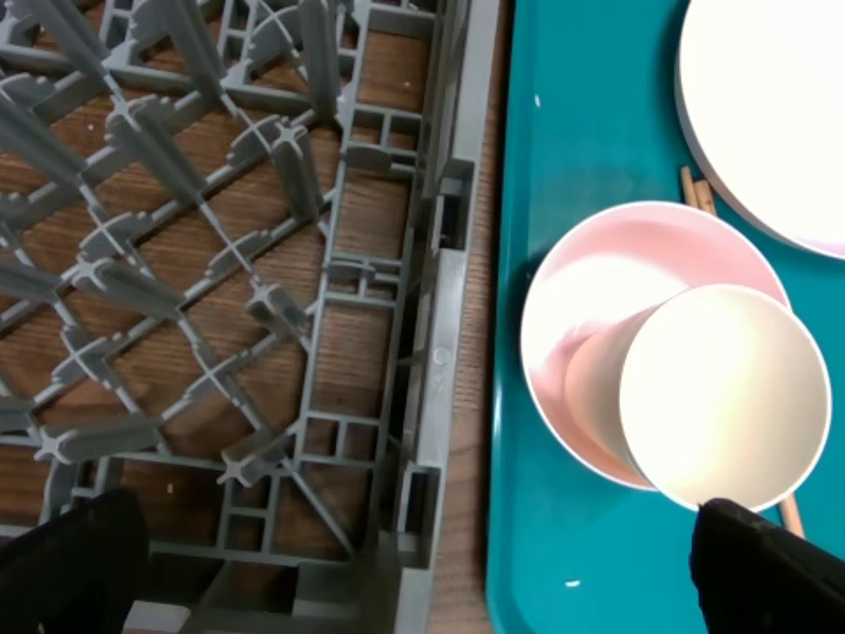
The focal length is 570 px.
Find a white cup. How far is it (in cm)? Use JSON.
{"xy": [696, 384], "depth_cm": 21.8}
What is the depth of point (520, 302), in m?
0.278
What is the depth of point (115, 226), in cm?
24.7
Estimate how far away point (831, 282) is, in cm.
30.1
